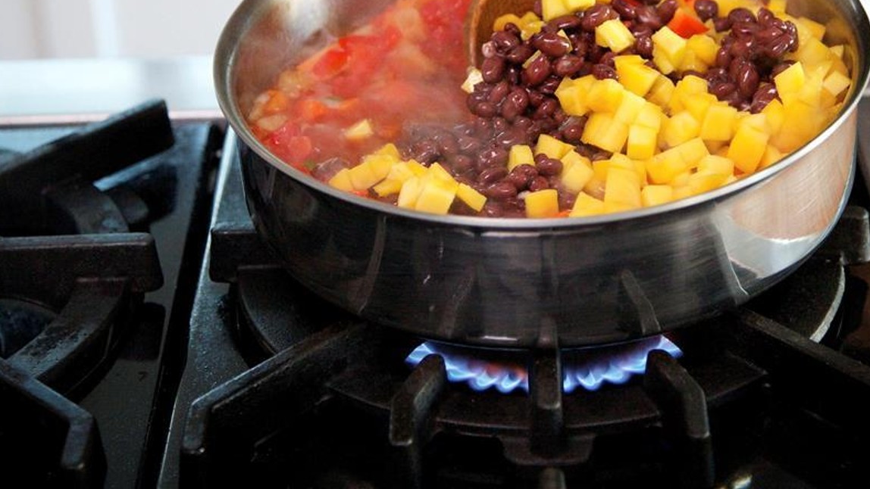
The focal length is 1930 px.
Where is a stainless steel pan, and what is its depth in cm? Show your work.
Location: (546, 252)
Edges: (246, 183), (865, 82)
Size in the image = sqrt((865 - 246)^2 + (183 - 82)^2) = 627 px
Physical size ≈ 24.6 cm
Distance = focal length * physical size / size in the image = 1930 * 24.6 / 627 = 75.7 cm
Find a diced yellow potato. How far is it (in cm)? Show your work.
Location: (675, 160)
Edges: (648, 175), (704, 146)
Size in the image = sqrt((704 - 648)^2 + (175 - 146)^2) = 63 px
Physical size ≈ 2.7 cm
Distance = focal length * physical size / size in the image = 1930 * 2.7 / 63 = 82.7 cm
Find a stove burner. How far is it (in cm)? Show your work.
Location: (572, 365)
Edges: (408, 363), (681, 355)
Size in the image = sqrt((681 - 408)^2 + (363 - 355)^2) = 273 px
Physical size ≈ 10.9 cm
Distance = focal length * physical size / size in the image = 1930 * 10.9 / 273 = 77.1 cm
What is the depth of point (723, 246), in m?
0.739
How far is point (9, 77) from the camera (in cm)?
102.0
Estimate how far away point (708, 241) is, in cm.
73.4
